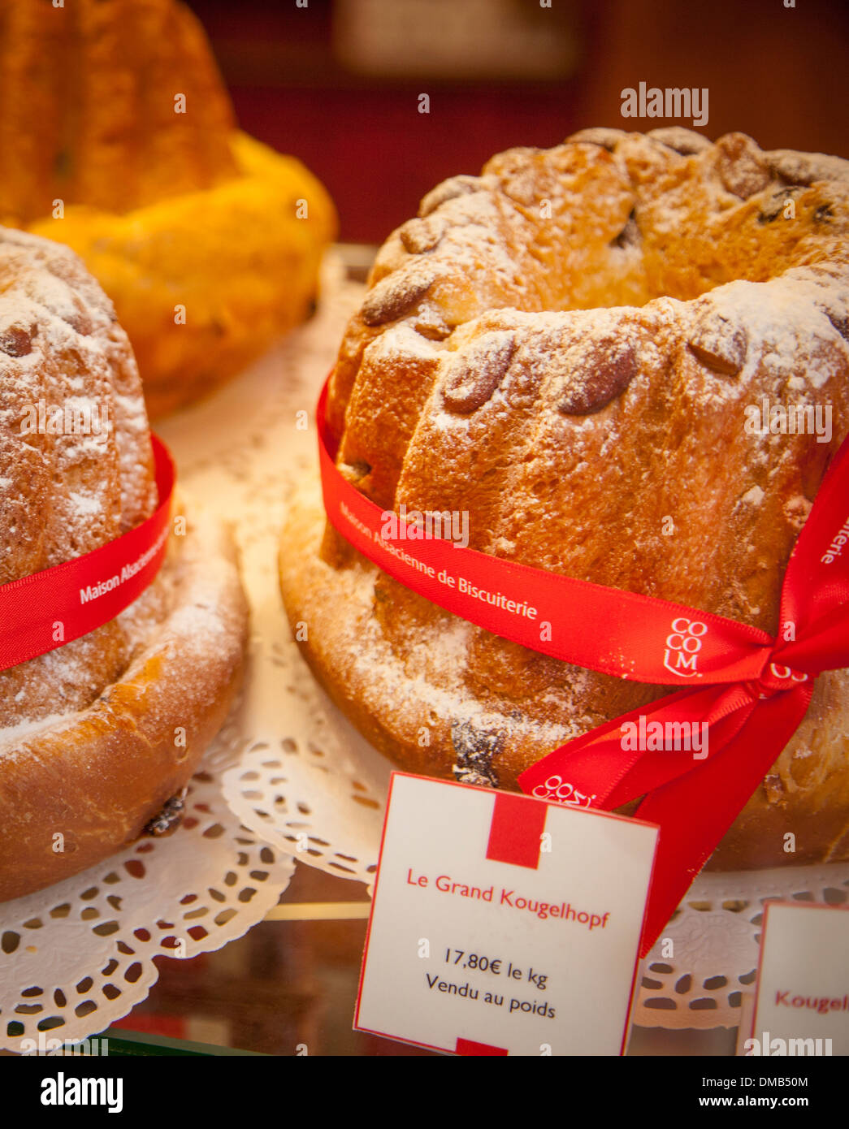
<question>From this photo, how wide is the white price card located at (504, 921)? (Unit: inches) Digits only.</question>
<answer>2.8</answer>
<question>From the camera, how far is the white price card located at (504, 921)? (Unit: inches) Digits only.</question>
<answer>15.9</answer>
